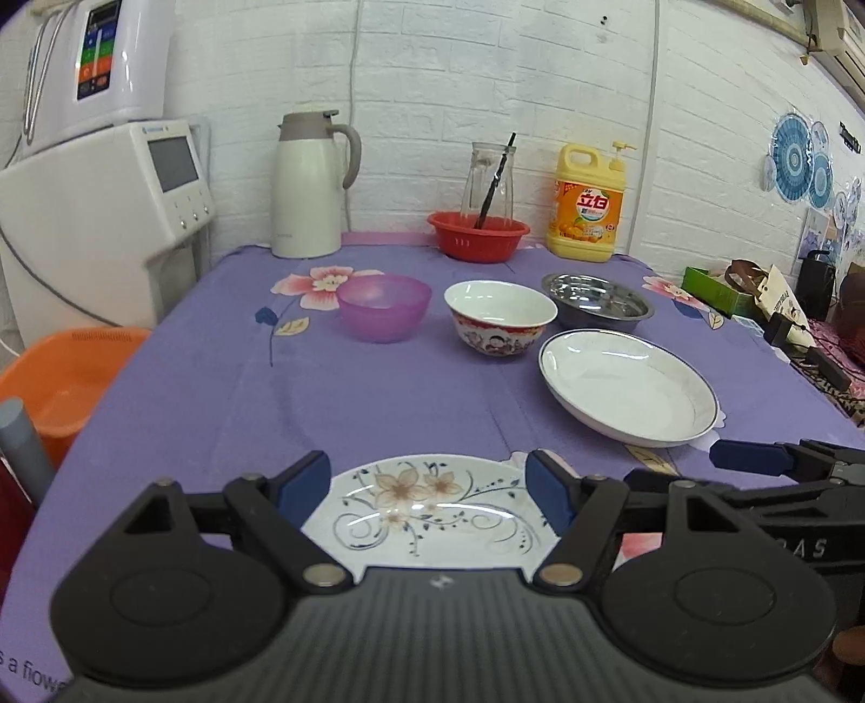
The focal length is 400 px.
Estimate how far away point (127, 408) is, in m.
0.27
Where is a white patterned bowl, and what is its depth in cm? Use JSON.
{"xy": [491, 328], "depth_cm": 35.8}
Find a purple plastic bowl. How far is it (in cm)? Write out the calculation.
Pixel: (379, 309)
Edges: (340, 308), (426, 308)
Size in the image = 426 - 340 = 86 px
Real size ≈ 8.6 cm
Depth = focal length · real size / size in the image = 400 · 8.6 / 86 = 40.0 cm
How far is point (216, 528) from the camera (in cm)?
8.3
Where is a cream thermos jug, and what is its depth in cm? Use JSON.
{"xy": [311, 181], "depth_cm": 59.5}
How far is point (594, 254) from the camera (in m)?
0.78
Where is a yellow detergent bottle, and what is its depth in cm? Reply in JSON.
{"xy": [590, 188], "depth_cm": 70.8}
